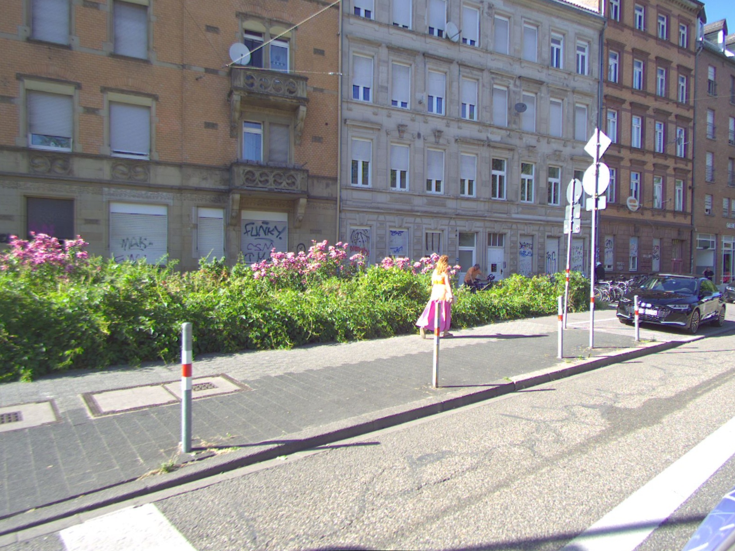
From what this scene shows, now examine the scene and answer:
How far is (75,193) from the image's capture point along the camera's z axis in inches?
601

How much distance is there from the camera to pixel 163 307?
7.45 m

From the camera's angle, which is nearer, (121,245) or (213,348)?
(213,348)

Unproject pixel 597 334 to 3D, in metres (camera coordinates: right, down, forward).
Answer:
(5.08, 1.25, 10.01)

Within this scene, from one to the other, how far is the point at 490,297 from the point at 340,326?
7.01m

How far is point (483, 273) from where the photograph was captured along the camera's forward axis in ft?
60.9

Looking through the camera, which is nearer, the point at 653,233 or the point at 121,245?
the point at 121,245

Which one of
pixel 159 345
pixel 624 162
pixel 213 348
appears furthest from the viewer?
pixel 624 162

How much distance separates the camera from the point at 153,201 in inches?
638

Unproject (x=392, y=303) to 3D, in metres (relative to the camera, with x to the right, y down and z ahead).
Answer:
(0.58, 0.60, 10.22)

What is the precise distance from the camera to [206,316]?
7.62 m

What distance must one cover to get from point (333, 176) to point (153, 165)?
663 centimetres

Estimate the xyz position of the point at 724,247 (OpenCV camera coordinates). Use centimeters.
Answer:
(2419, -182, 3053)

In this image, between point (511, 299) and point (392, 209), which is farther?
point (392, 209)

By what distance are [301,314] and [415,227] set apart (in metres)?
12.7

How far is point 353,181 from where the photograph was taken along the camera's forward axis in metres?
22.7

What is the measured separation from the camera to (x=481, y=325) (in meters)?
10.9

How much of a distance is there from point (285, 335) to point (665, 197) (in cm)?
2846

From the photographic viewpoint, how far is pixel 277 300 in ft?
30.1

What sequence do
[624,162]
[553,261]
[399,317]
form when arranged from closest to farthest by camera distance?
[399,317] < [553,261] < [624,162]

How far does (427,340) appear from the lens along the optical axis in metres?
8.85

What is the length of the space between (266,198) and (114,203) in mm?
5191

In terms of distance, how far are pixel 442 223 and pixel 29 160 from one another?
616 inches
